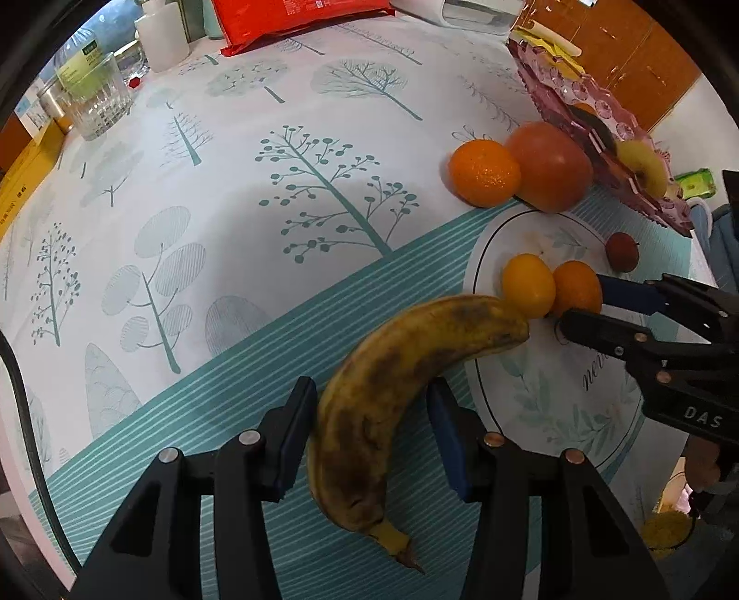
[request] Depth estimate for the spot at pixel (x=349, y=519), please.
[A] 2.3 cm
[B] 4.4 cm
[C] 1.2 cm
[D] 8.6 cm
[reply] D
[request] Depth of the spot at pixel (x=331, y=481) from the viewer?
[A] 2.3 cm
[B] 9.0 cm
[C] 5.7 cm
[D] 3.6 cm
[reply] B
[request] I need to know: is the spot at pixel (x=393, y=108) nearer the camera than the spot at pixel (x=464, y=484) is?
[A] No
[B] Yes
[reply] A
